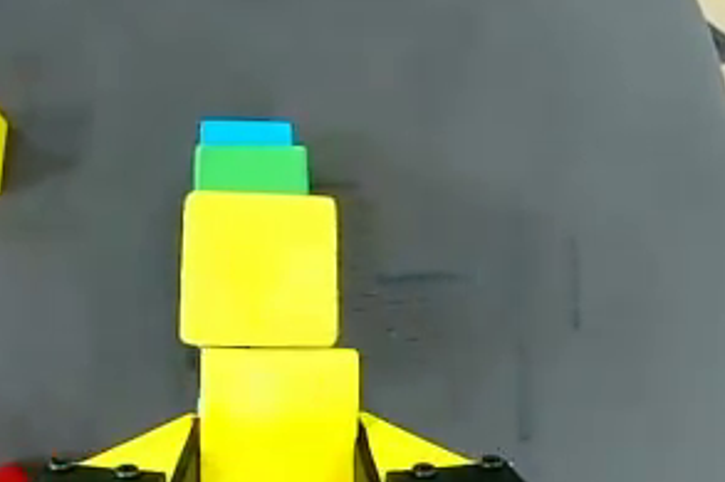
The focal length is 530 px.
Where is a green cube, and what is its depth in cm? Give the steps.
Pixel: (251, 169)
Edge pixels: (193, 165), (307, 171)
Size in pixels = sqrt((307 - 193)**2 + (171 - 165)**2) = 114 px
True size ~ 2.9 cm
Depth = focal length * true size / size in pixels = 530 * 2.9 / 114 = 13.5 cm
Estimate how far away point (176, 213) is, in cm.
18.7
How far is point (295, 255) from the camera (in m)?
0.099
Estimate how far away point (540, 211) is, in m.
0.208
